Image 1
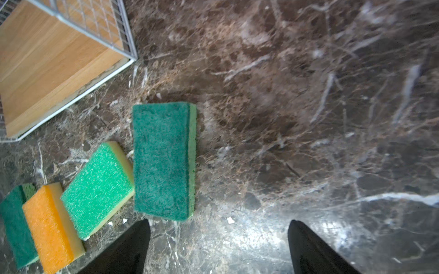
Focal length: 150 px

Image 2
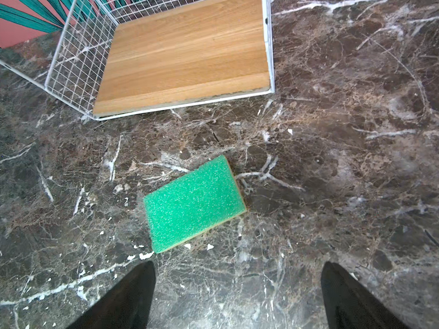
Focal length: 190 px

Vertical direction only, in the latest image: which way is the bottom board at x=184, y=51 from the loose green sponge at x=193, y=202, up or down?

up

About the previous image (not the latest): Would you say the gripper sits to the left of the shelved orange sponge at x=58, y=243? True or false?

false

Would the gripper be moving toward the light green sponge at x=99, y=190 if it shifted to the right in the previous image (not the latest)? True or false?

false

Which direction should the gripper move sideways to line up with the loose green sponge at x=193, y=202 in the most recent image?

left

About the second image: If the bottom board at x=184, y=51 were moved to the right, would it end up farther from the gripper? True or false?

false

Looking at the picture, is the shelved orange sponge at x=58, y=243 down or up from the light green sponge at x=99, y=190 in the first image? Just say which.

down

